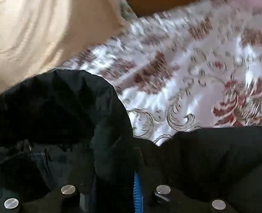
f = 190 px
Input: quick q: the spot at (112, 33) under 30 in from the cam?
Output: no
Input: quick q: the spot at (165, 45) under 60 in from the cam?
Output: yes
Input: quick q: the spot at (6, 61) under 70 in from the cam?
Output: yes
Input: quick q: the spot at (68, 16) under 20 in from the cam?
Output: no
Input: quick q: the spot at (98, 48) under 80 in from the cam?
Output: yes
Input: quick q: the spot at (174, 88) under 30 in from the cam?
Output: yes
